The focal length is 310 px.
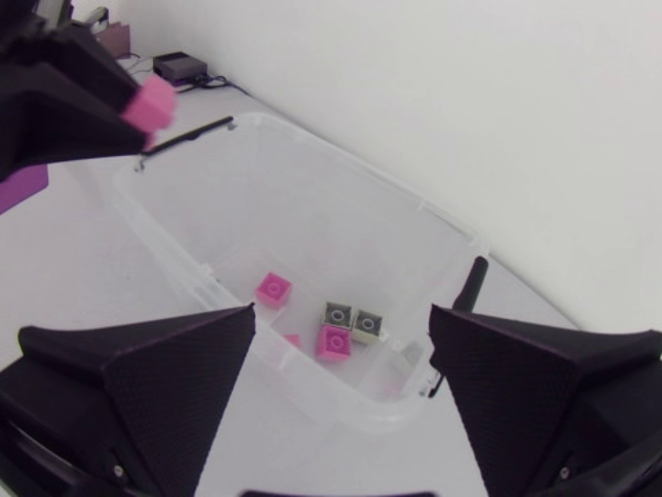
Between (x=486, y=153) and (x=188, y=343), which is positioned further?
(x=486, y=153)

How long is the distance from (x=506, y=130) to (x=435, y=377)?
40.2 centimetres

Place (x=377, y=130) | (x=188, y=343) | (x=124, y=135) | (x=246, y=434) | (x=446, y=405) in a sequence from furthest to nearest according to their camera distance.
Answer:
(x=377, y=130) > (x=446, y=405) > (x=246, y=434) > (x=124, y=135) > (x=188, y=343)

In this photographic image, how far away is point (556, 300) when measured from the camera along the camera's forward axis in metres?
0.446

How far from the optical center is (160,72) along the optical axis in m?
0.811

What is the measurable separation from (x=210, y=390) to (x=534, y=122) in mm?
483

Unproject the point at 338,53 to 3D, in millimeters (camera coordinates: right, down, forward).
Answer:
(11, -383, 533)

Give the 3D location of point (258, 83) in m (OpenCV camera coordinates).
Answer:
(-0.198, -0.437, 0.741)

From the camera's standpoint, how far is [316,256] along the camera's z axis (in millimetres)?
373

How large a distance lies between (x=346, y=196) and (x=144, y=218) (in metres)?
0.188

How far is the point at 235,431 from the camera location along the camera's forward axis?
0.848 ft

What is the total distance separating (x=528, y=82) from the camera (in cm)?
33.2

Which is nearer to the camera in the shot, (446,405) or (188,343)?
(188,343)

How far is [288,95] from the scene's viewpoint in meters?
0.686

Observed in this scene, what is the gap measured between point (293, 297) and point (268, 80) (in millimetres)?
601

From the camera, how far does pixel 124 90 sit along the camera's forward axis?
0.133 meters

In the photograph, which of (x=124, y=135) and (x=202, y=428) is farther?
(x=124, y=135)

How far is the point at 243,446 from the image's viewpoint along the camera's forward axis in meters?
0.250

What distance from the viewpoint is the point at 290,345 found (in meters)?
0.151

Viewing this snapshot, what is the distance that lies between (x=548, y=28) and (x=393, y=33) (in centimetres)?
26.3

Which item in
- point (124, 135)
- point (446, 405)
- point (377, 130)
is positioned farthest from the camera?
point (377, 130)

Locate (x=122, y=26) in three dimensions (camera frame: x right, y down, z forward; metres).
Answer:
(-1.396, -1.405, 1.312)

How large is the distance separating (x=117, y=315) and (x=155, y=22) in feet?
4.946
